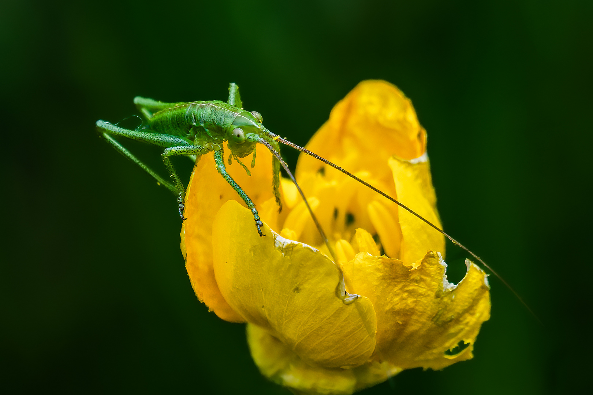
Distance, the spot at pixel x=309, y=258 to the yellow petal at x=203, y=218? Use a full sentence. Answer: distance from the spot at pixel x=309, y=258 to the yellow petal at x=203, y=218 is roughly 11 millimetres
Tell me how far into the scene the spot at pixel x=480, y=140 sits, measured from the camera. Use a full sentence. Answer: The distance from the camera to the spot at pixel x=480, y=140 comes out to 72 millimetres.
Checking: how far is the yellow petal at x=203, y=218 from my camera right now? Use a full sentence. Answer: The distance from the camera to the yellow petal at x=203, y=218 is 63 millimetres.
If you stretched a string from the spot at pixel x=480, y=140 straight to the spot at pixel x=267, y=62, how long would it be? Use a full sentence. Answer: The Euclidean distance from the spot at pixel x=480, y=140 to the spot at pixel x=267, y=62 measures 22 millimetres.
